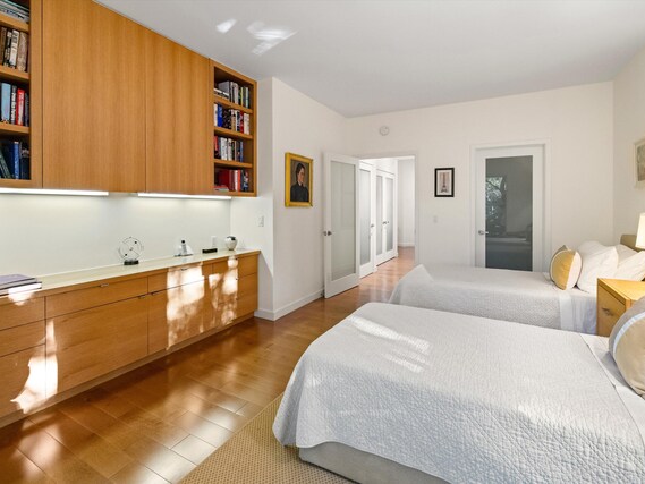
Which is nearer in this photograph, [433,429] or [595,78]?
[433,429]

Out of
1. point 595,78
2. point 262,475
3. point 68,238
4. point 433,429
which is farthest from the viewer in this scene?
point 595,78

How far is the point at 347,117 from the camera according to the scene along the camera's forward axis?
5.65 m

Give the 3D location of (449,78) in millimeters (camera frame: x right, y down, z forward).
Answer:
(1441, -1852, 4000)

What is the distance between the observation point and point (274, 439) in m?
1.99

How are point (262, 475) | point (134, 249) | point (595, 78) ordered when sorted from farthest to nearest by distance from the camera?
point (595, 78)
point (134, 249)
point (262, 475)

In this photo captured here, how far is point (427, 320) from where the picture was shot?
87.8 inches

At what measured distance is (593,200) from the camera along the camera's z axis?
4.23 meters

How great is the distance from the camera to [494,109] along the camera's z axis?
15.3 feet

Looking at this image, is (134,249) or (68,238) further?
(134,249)

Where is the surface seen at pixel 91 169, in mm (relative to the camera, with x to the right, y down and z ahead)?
(-1679, -527, 2590)

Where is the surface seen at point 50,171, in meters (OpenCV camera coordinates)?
(-1.81, -0.47, 2.37)

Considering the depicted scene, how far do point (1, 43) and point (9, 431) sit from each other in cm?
233

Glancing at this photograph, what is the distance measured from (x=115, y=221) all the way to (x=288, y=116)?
2275 mm

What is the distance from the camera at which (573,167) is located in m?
4.30

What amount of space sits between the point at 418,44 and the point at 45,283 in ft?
11.5

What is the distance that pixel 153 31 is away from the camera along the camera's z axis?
118 inches

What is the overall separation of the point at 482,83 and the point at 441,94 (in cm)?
53

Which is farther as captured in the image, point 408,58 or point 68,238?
point 408,58

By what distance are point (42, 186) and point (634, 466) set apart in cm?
325

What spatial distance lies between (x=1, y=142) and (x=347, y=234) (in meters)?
4.15

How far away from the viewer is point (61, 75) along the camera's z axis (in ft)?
7.90

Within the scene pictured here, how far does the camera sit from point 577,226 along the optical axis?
4316mm
